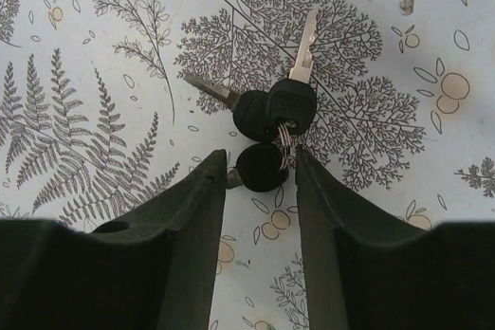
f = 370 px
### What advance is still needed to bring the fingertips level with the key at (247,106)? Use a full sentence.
Depth-wise, along the approach, the key at (247,106) lies in front of the fingers by 2.7cm.

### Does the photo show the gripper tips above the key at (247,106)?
No.

